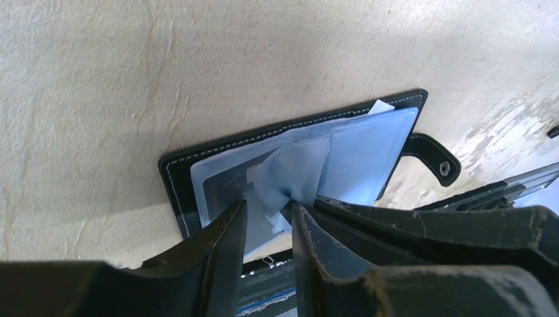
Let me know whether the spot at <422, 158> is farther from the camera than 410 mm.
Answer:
No.
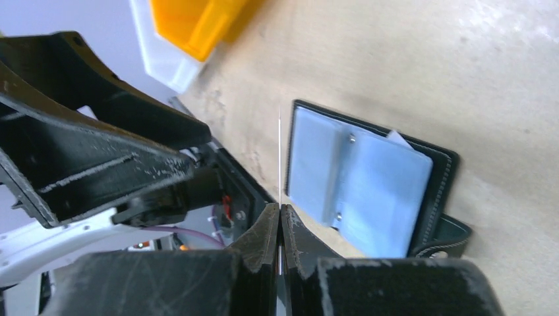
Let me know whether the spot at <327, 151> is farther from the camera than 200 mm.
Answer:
Yes.
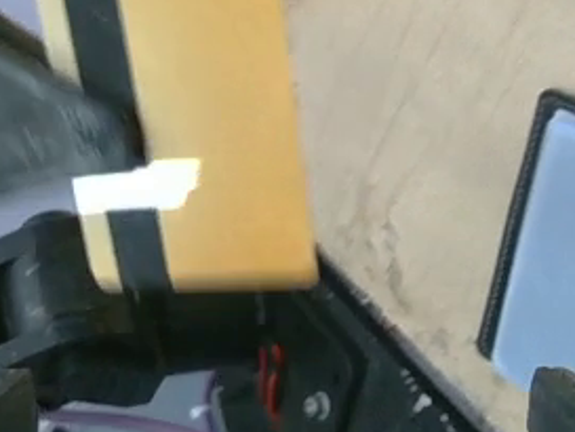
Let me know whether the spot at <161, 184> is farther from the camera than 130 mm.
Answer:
Yes.
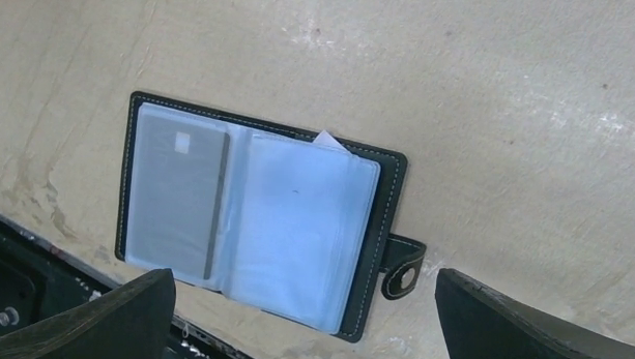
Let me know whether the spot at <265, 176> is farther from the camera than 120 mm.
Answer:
Yes.
